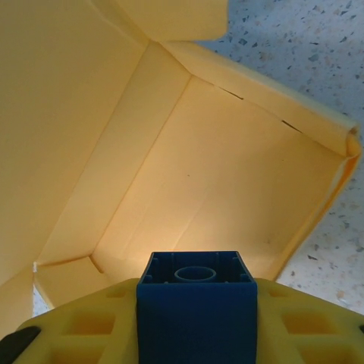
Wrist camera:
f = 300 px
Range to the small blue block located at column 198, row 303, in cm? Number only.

7.0

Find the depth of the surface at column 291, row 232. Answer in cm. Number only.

14.3

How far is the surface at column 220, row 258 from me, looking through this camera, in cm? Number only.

9.6

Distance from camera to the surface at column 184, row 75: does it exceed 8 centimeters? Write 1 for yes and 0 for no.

1

